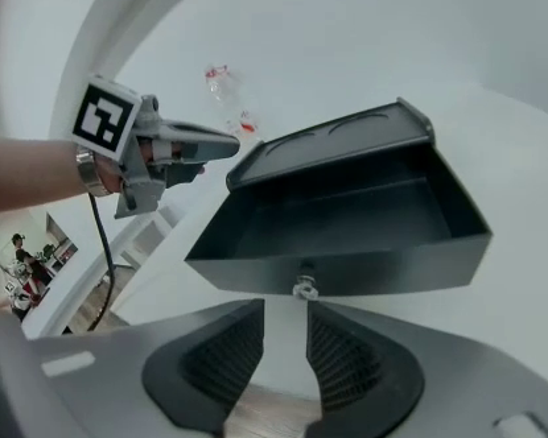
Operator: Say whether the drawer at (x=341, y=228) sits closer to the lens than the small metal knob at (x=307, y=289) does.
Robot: no
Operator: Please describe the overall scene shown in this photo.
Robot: A dark, open box with a raised lid and a small knob on its front rests on a white surface. A person's arm reaches in from the left with a hand-held device bearing a black-and-white square marker, and a clear plastic item with red parts lies further back. Two dark gripper fingers are visible at the bottom of the view.
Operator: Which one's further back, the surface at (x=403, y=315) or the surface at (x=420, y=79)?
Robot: surface at (x=420, y=79)
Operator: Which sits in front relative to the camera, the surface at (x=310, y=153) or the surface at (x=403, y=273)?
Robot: surface at (x=403, y=273)
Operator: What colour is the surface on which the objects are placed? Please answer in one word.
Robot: White
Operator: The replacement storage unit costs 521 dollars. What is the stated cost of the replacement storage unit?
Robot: 521 dollars
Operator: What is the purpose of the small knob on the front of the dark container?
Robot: It is normally used as a handle for pulling or opening.
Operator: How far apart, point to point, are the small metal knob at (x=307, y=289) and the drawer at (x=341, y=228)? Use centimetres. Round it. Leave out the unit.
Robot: 9
